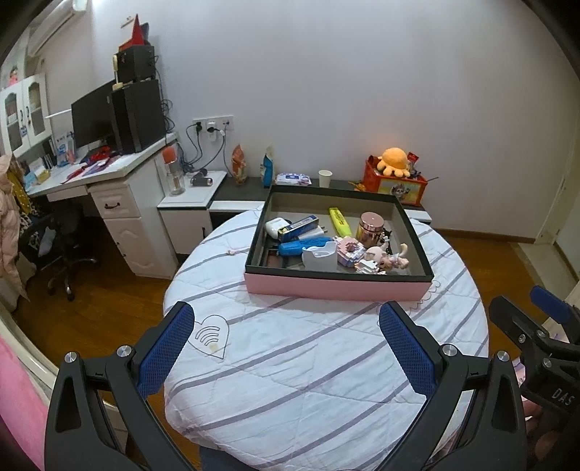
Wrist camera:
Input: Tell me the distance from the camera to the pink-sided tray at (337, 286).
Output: 306 mm
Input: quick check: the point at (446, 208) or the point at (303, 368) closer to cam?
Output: The point at (303, 368)
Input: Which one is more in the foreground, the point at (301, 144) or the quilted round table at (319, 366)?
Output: The quilted round table at (319, 366)
